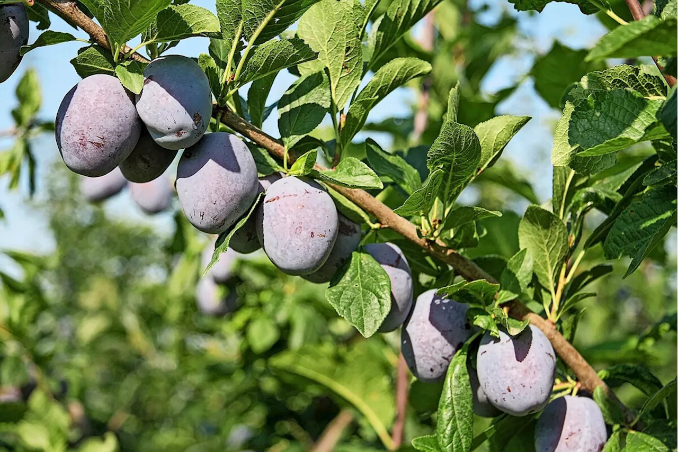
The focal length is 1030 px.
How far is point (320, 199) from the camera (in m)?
0.516
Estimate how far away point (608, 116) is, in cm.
46.9
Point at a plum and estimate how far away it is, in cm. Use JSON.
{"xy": [96, 125], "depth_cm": 47.9}
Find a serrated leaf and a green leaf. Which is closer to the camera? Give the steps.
Serrated leaf: pixel (544, 243), depth ~ 56.5 cm
Green leaf: pixel (613, 121), depth ~ 46.8 cm
Comparison: 46.8 < 56.5
Closer: green leaf
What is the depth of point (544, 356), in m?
0.524
